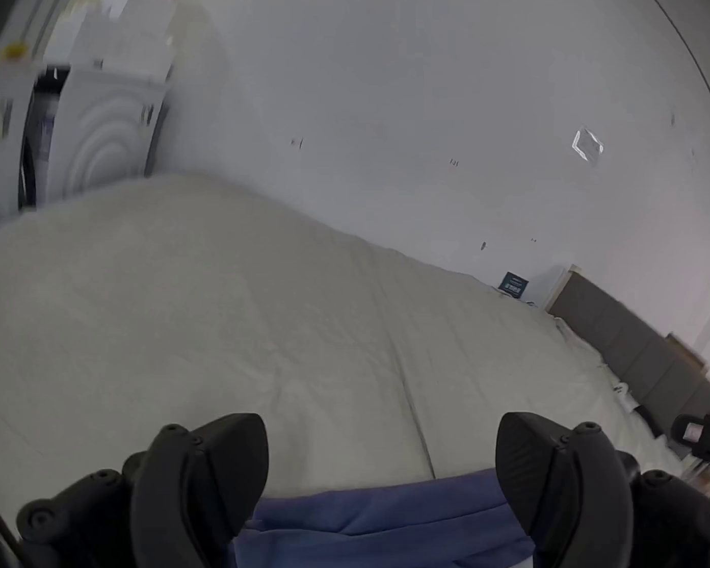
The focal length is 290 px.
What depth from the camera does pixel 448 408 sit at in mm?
444

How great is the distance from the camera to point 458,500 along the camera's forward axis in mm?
273

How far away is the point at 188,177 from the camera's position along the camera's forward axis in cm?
93.4

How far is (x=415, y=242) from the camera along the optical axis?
1.307m

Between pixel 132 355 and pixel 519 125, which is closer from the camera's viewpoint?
pixel 132 355

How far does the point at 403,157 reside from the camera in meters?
1.139

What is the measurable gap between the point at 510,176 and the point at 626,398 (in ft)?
3.663

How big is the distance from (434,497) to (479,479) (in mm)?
89

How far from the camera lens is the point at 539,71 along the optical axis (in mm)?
942

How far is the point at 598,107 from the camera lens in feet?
3.256

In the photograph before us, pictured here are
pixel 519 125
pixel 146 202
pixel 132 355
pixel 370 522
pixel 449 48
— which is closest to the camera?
pixel 370 522

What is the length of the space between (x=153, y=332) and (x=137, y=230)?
0.308 m

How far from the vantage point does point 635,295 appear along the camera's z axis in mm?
1591

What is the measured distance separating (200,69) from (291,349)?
125.9cm

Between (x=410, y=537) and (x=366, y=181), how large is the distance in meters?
1.185

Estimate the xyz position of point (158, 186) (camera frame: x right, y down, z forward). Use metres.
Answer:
(-0.614, -0.297, 0.739)

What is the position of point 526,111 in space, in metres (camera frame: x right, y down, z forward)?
(0.787, -0.824, 1.042)

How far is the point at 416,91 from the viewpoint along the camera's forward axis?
1.014 m

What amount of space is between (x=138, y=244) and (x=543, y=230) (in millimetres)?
1676

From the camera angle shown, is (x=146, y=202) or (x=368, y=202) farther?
(x=368, y=202)

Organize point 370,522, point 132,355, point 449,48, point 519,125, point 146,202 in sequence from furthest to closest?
point 519,125 > point 449,48 > point 146,202 > point 132,355 > point 370,522

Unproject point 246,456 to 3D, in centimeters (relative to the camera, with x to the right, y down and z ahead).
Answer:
(-3.9, 5.9, 8.5)

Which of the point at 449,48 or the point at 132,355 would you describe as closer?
the point at 132,355
